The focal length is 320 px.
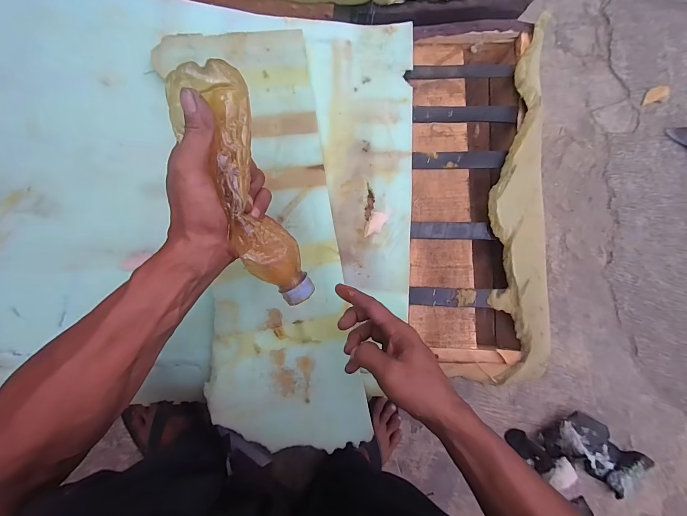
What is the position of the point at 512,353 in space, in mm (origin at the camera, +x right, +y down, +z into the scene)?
(245, 138, 459)

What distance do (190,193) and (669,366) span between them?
3.212 ft

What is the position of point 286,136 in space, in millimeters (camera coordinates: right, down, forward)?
(-83, -179, 468)

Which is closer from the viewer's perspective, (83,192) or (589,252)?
(83,192)

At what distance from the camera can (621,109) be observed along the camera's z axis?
747 millimetres

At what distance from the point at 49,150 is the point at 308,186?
353 millimetres

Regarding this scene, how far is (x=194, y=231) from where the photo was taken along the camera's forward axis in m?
0.262

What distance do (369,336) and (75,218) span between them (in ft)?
1.386

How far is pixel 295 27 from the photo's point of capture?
497mm

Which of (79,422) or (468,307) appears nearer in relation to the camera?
(79,422)

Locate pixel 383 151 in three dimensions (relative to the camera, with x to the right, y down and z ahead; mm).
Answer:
(63, -169, 503)

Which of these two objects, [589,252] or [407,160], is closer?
[407,160]

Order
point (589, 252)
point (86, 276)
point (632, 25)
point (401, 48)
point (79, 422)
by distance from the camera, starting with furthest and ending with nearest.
1. point (632, 25)
2. point (589, 252)
3. point (401, 48)
4. point (86, 276)
5. point (79, 422)

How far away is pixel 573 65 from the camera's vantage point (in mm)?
756

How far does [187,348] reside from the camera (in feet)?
1.400

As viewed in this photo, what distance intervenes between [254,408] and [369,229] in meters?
0.292

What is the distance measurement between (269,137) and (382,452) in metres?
0.556

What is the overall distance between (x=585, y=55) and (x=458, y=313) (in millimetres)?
756

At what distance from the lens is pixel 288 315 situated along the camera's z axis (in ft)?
1.421

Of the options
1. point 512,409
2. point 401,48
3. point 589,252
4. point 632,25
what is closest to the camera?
point 401,48

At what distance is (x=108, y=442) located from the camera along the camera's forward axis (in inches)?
20.81

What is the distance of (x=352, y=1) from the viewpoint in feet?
1.784

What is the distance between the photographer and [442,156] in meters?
0.514
